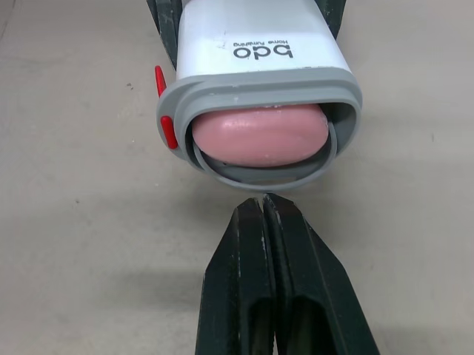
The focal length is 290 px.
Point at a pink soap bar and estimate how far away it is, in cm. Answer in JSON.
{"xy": [259, 136], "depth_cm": 9.5}
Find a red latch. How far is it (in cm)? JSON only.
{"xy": [161, 82], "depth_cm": 13.0}
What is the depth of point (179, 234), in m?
0.123
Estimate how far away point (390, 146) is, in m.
0.145
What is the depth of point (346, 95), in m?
0.096
